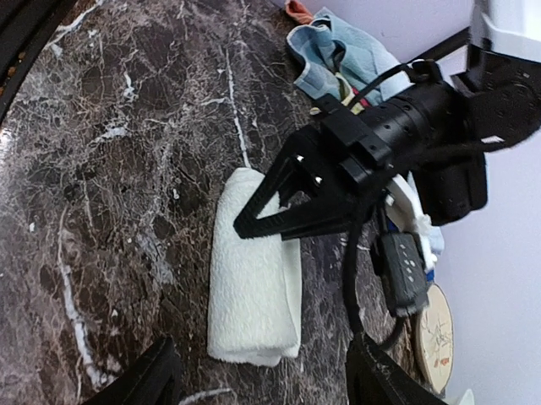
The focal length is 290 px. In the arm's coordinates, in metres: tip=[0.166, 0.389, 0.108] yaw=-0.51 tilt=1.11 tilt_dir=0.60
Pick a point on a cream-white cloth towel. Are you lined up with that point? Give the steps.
Cream-white cloth towel: pixel (256, 278)
Where the gripper would land if lowered vertically: (158, 341)
Gap right in the image: about 0.045 m
Gap up in the image: about 0.043 m
Image right, in the arm's axes = (cos(yaw), sin(yaw)) = (cos(-0.51), sin(-0.51)) = (0.873, -0.488)
Image up, in the arm's axes = (-sin(yaw), cos(yaw)) = (0.488, 0.873)
Move = gap right * image right + gap up * image up = 0.045 * (0.873, -0.488) + 0.043 * (0.488, 0.873) = (0.060, 0.016) m
Target = tip + move = (0.166, 0.389) + (0.060, 0.016) = (0.226, 0.405) m
Length of the move = sqrt(0.060^2 + 0.016^2) = 0.062 m
Lined up (within 0.02 m)? 0.062 >= 0.02, so no
